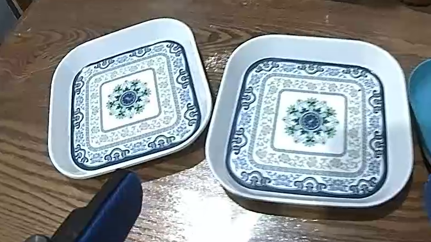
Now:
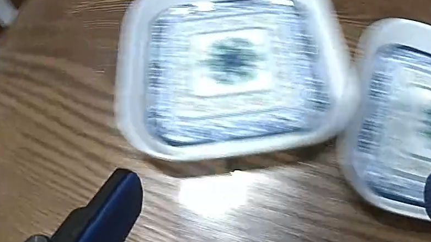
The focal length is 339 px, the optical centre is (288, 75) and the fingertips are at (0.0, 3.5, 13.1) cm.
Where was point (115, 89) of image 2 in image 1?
[48, 135]
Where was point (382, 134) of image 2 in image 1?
[252, 137]
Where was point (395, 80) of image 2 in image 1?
[266, 89]
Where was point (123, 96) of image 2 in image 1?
[54, 139]
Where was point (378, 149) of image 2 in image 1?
[249, 150]
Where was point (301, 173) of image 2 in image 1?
[181, 177]
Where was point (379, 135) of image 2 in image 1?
[249, 138]
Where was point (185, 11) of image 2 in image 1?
[95, 67]
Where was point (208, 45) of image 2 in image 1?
[112, 90]
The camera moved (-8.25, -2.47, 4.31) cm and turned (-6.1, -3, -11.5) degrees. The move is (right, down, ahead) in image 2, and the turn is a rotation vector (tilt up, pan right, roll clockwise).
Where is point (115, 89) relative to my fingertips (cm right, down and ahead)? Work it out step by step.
In image 1: (48, 135)
Lens distortion: too large to triangulate
Depth: about 21.4 cm
Right of the camera: about -12.0 cm
Down from the camera: about 0.9 cm
Offset = (right, down, depth) - fingertips = (-12.0, 0.9, 21.4) - (0.0, 3.5, 13.1) = (-12.0, -2.6, 8.3) cm
Between the fingers? no
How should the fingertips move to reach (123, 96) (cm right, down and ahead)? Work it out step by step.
In image 1: (54, 139)
Lens distortion: too large to triangulate
Depth: about 21.2 cm
Right of the camera: about -11.3 cm
Down from the camera: about 1.4 cm
Offset = (right, down, depth) - fingertips = (-11.3, 1.4, 21.2) - (0.0, 3.5, 13.1) = (-11.3, -2.1, 8.1) cm
Between the fingers? no
